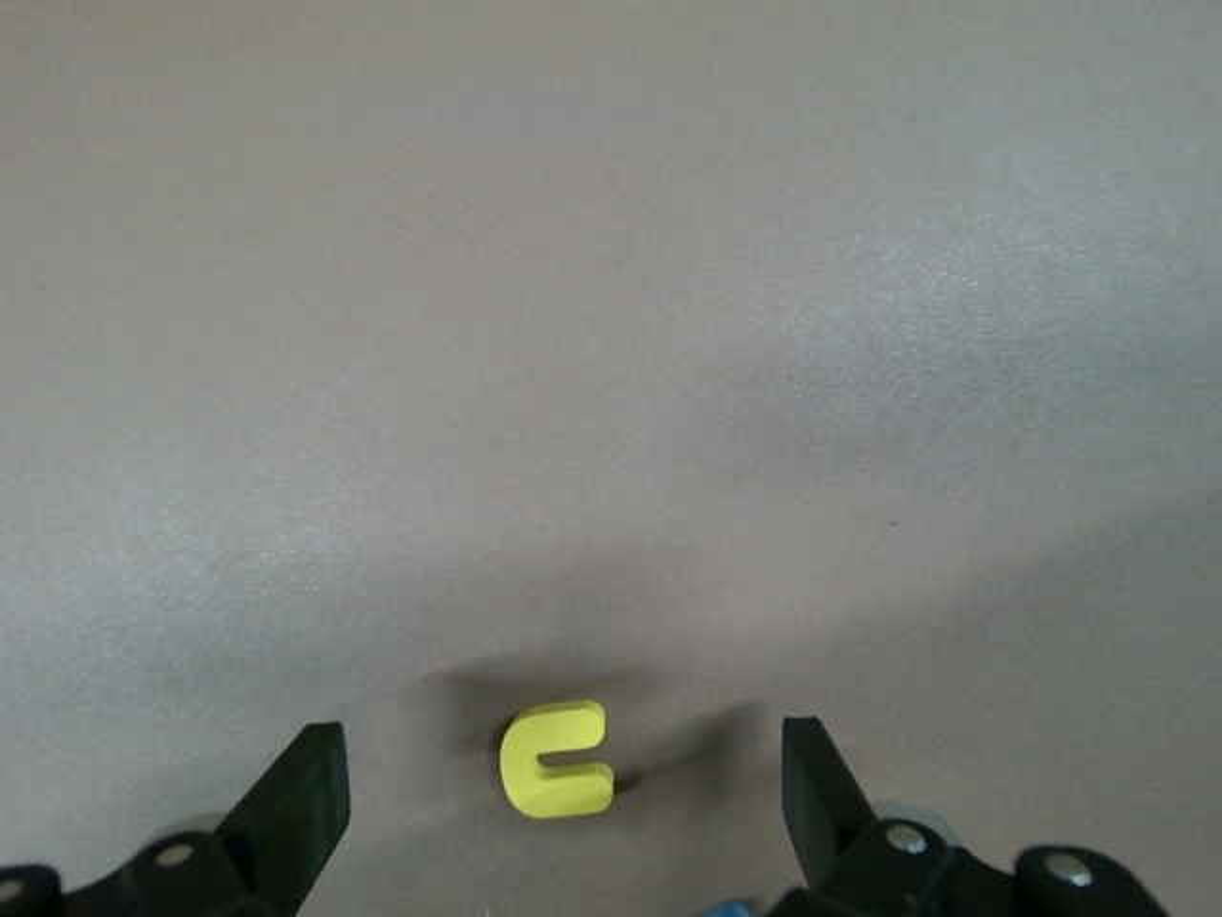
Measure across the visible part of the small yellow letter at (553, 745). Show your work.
Real size: about 2.5 cm
Endpoints: (548, 706), (562, 816)
Apparent size = sqrt((562 - 548)^2 + (816 - 706)^2) = 111 px
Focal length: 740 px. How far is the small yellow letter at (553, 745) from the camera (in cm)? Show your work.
Distance from the camera = focal length * real size / apparent size = 740 * 2.5 / 111 = 16.7 cm
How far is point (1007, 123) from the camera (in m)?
0.17
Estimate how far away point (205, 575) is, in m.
0.18
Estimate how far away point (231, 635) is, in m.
0.18
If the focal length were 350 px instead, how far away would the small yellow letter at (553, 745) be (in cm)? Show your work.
Distance from the camera = focal length * real size / apparent size = 350 * 2.5 / 111 = 7.9 cm
